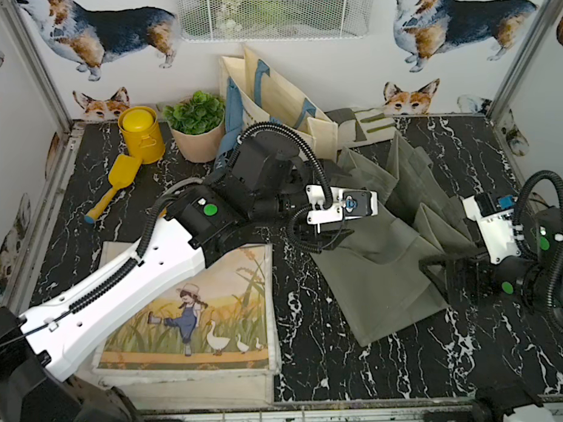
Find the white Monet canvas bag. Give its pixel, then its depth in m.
(254, 385), 0.798 m
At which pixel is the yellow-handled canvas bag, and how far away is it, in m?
(223, 322), 0.850 m
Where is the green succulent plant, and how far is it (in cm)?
(202, 113), 105.0 cm
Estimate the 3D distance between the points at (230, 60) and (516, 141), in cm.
78.7
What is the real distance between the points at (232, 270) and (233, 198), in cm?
41.5
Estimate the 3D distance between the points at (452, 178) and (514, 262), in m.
0.57
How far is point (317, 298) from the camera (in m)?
0.92
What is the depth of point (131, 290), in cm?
45.0
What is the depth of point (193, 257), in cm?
47.9
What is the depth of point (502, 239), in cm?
58.9
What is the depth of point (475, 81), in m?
1.20
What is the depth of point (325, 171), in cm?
62.1
